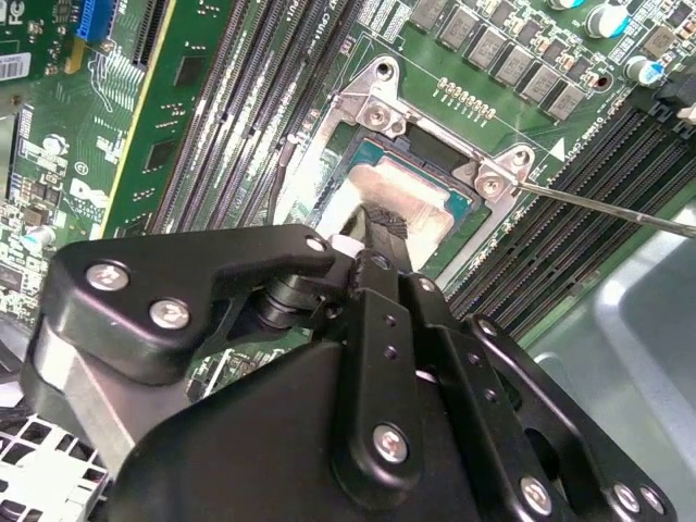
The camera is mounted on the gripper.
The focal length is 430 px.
1. Which is farther out, the point at (x=89, y=247) or the point at (x=570, y=295)? Use a full sentence.
For the point at (x=89, y=247) versus the point at (x=570, y=295), the deeper object is the point at (x=570, y=295).
2. Depth estimate for the point at (x=345, y=418), please. Use a full sentence.
The distance from the camera to the point at (x=345, y=418) is 7 centimetres.
3. How far away from the viewer does the point at (x=496, y=100) sit? Use a full sentence.
The point at (x=496, y=100) is at a depth of 14 centimetres.
4. Compute the depth of the point at (x=99, y=209) in camera coordinates. Use a full sentence.
In camera coordinates, the point at (x=99, y=209) has a depth of 17 centimetres.
5. how far the point at (x=345, y=418) from the point at (x=625, y=483)
Use a full sentence.
The direct distance between the point at (x=345, y=418) and the point at (x=625, y=483) works out to 6 centimetres.
